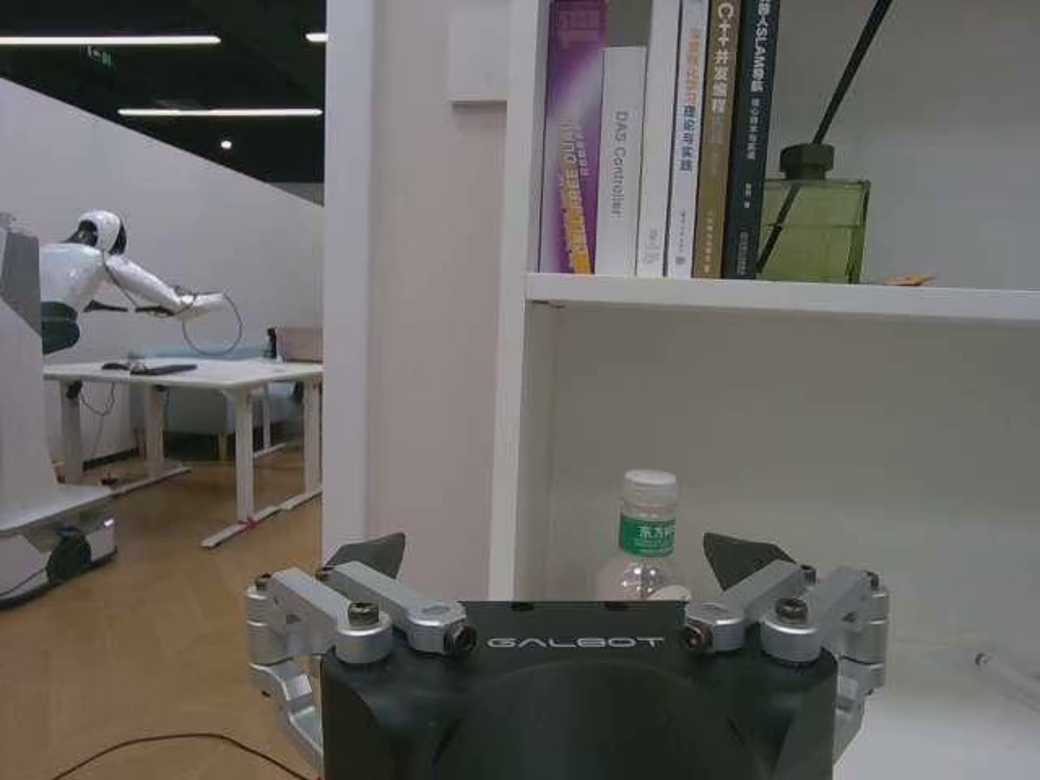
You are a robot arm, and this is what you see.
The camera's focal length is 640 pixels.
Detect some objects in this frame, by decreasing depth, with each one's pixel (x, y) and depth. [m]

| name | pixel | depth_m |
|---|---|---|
| white table | [236, 379] | 2.992 |
| white table | [931, 719] | 0.529 |
| green glass bottle | [814, 225] | 0.506 |
| purple book | [577, 28] | 0.466 |
| brown book | [704, 226] | 0.463 |
| white book | [624, 67] | 0.463 |
| clear plastic bottle | [641, 569] | 0.462 |
| white book | [660, 86] | 0.457 |
| white book | [694, 52] | 0.450 |
| black book | [759, 26] | 0.443 |

